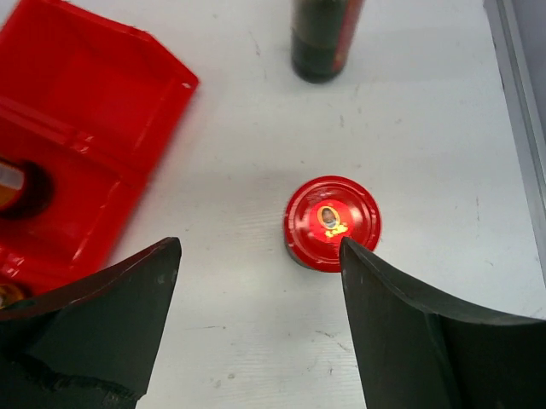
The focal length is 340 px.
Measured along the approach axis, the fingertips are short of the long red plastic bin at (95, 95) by 10.4 inches.
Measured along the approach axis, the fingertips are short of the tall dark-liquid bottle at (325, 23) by 8.9 inches.
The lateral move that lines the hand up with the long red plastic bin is 8.0 inches to the left.
